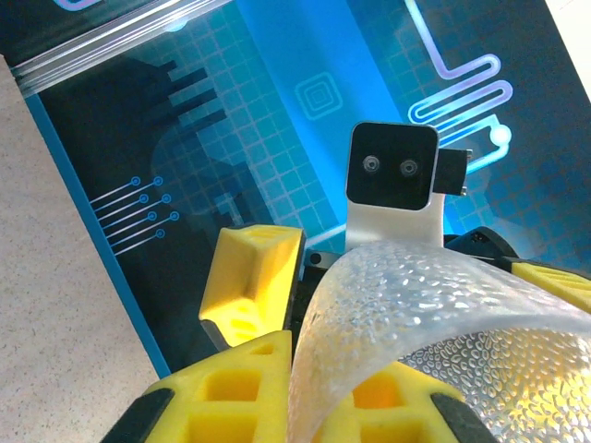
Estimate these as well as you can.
How distant is the surface at column 252, row 326 from the surface at column 487, row 397? Roughly is fine. Answer in a sentence. -> Measured point to point, the surface at column 487, row 397 and the surface at column 252, row 326 are 72mm apart.
Which of the surface at column 45, row 70 or the surface at column 487, row 397 is the shorter distance from the camera? Answer in a sentence. -> Of the surface at column 487, row 397 and the surface at column 45, row 70, the one nearer the lens is the surface at column 487, row 397.
Give me the range from the camera to the surface at column 499, row 364. Roughly is fine. Answer in a sentence. -> The range from the camera to the surface at column 499, row 364 is 104mm.
Estimate the camera's range to the surface at column 342, row 42. Roughly is fine. Answer in a sentence. -> In this image, the depth of the surface at column 342, row 42 is roughly 676mm.
Do you think the surface at column 549, row 219 or the surface at column 236, row 270 is closer to the camera? Answer in a sentence. -> Between the surface at column 549, row 219 and the surface at column 236, row 270, the one that comes first in depth is the surface at column 236, row 270.
Estimate the distance between the camera and the surface at column 252, row 326. Roughly is fine. Answer in a sentence. -> Relative to the camera, the surface at column 252, row 326 sits at a depth of 116mm.
